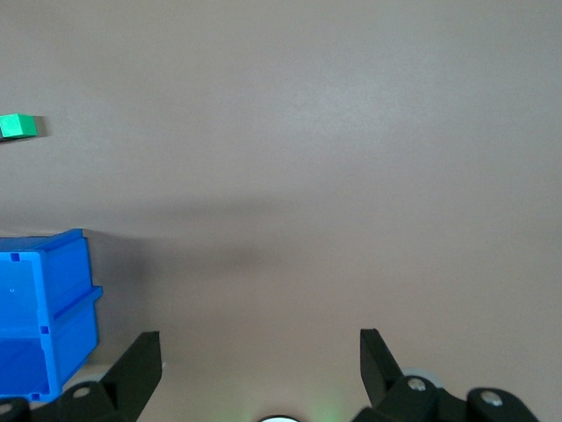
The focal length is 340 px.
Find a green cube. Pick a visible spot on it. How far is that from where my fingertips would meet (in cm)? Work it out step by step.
Where the fingertips would meet: at (260, 336), depth ≈ 16.4 cm
Green cube: at (16, 127), depth ≈ 56.6 cm
Ahead = object depth - fingertip depth = 56.6 - 16.4 = 40.2 cm
Right of the fingertips ≈ -43.8 cm
Down from the fingertips ≈ -20.3 cm
Total distance = sqrt(ahead^2 + right^2 + down^2) = sqrt(40.2^2 + (-43.8)^2 + (-20.3)^2) = 62.8 cm
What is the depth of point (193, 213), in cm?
62.7
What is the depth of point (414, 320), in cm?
65.2
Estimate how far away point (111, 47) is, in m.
0.57
